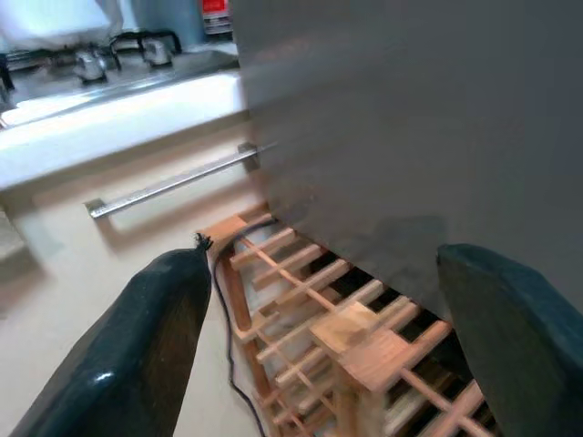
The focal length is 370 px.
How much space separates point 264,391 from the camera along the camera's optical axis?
0.590 metres

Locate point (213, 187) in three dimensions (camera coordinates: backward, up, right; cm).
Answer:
(-44.2, 3.7, -9.3)

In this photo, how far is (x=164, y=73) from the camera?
16.55 inches

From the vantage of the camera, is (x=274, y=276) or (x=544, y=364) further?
(x=274, y=276)

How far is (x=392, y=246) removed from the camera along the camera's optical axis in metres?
0.340

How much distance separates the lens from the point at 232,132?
43.6cm

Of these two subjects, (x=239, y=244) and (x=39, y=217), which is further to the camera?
(x=239, y=244)

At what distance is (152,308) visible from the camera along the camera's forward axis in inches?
2.63

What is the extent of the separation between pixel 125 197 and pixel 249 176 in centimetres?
15.1

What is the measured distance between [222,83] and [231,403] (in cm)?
49.9

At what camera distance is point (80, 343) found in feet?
0.202

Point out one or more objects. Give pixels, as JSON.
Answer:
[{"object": "black cable", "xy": [223, 301]}]

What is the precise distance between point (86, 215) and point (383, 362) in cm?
31.4

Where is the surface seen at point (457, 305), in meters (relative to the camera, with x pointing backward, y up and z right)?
(-0.091, -0.021, 0.041)

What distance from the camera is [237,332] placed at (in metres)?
0.522

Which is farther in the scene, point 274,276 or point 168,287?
point 274,276

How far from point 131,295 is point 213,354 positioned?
0.519 metres

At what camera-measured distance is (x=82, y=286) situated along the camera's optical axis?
40.0cm
